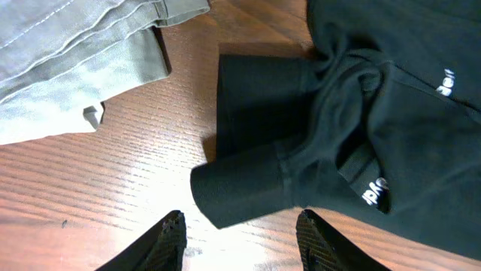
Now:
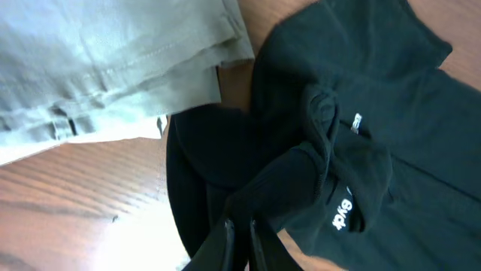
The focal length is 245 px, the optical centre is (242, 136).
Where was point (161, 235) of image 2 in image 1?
[121, 236]
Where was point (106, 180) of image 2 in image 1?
[44, 183]
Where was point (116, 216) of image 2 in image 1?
[65, 220]
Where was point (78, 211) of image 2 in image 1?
[20, 220]
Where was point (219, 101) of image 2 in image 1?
[163, 77]
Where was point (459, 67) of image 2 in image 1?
out of view
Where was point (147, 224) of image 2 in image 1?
[103, 226]
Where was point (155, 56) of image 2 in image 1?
[44, 28]
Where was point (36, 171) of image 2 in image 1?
out of view
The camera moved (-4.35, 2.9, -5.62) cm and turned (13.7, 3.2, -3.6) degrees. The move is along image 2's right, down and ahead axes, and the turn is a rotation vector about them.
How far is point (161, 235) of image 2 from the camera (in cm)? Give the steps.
Match in image 1: (121, 236)
Lens distortion: small
With the camera's turn undone = (121, 236) rotated by (-13.7, -3.2, 3.6) degrees = (75, 308)
Shift in x = 75 − 161 = -86 px
Pixels from centre = 75 − 242 = -167 px
Depth = (focal length × move right − pixels from centre × move ahead) / shift = (245 × (-4.35) − (-167) × (-5.62)) / (-86) = (-1065.75 − 938.54) / (-86) = -2004.29 / (-86) = 23.3 cm
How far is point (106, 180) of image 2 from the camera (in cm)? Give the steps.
Match in image 1: (44, 183)
Lens distortion: small
With the camera's turn undone = (44, 183) rotated by (-13.7, -3.2, 3.6) degrees = (-1, 237)
Shift in x = -1 − 106 = -107 px
Pixels from centre = -1 − 242 = -243 px
Depth = (focal length × move right − pixels from centre × move ahead) / shift = (245 × (-4.35) − (-243) × (-5.62)) / (-107) = (-1065.75 − 1365.66) / (-107) = -2431.41 / (-107) = 22.7 cm
